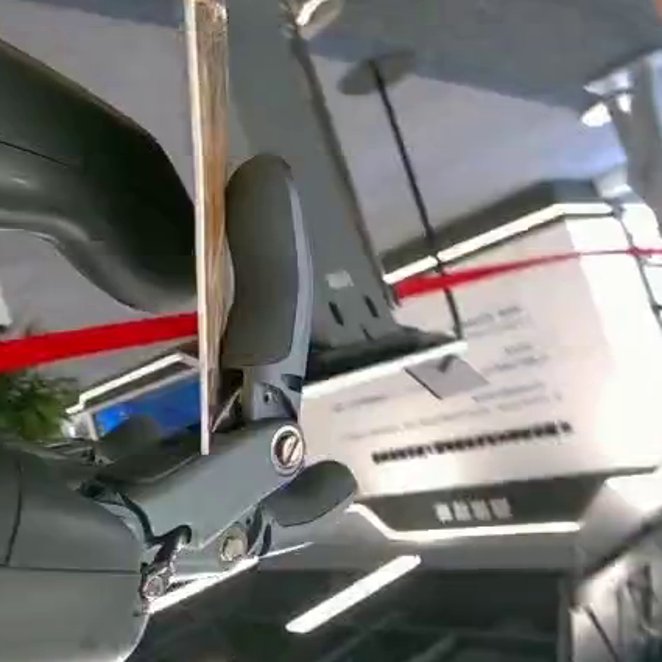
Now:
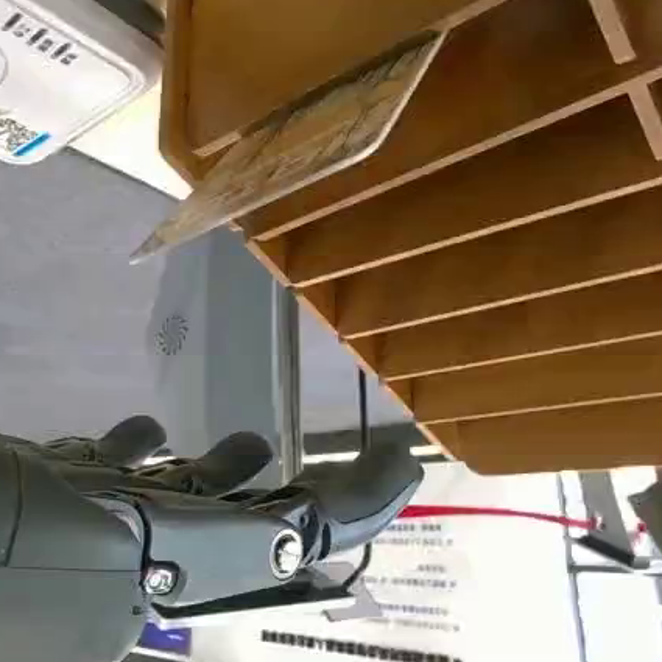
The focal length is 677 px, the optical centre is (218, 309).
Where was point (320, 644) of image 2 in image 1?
[429, 449]
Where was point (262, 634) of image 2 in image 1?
[373, 456]
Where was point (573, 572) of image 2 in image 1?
[657, 311]
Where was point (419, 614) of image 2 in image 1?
[517, 395]
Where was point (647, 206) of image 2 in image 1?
out of view
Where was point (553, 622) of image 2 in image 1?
[650, 363]
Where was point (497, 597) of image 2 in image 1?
[589, 355]
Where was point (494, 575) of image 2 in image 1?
[581, 336]
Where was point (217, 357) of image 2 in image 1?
[261, 146]
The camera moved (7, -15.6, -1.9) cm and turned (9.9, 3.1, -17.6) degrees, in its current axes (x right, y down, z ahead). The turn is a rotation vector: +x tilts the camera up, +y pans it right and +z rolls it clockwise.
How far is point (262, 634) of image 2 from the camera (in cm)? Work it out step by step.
Same point in image 1: (373, 456)
Lens distortion: small
Corrected for the turn = (373, 456) rotated by (-9.9, -3.1, 17.6) degrees = (271, 618)
Parallax in y = 618 - 634 = -16 px
Pixels from centre = 618 - 309 = 309 px
Depth = (focal length · move down - pixels from centre · move ahead) / parallax = (677 · (-15.6) - 309 · (-1.9)) / (-16) = (-10561.2 - (-587.1)) / (-16) = -9974.1 / (-16) = 623.4 cm
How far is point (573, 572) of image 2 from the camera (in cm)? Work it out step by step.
Same point in image 1: (657, 311)
Lens distortion: small
Corrected for the turn = (657, 311) rotated by (-9.9, -3.1, 17.6) degrees = (581, 554)
Parallax in y = 554 - 572 = -18 px
Pixels from centre = 554 - 309 = 245 px
Depth = (focal length · move down - pixels from centre · move ahead) / parallax = (677 · (-15.6) - 245 · (-1.9)) / (-18) = (-10561.2 - (-465.5)) / (-18) = -10095.7 / (-18) = 560.9 cm
